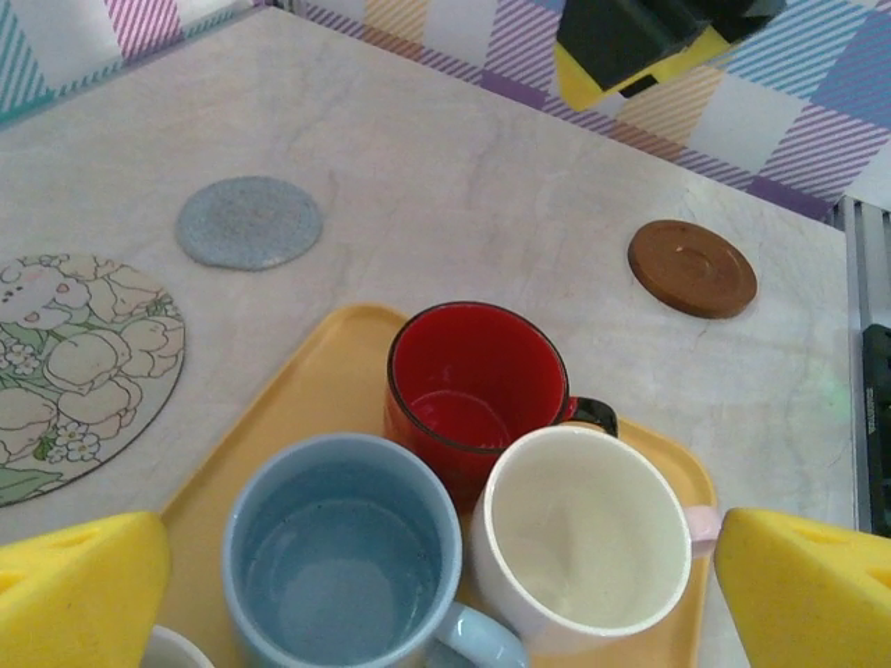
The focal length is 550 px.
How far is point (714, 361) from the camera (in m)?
0.41
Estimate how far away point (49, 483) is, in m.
0.28
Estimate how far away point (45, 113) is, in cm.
47.6
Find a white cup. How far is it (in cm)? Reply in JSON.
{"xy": [582, 535], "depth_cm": 27.1}
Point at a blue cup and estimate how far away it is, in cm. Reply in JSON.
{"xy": [341, 557], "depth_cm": 27.6}
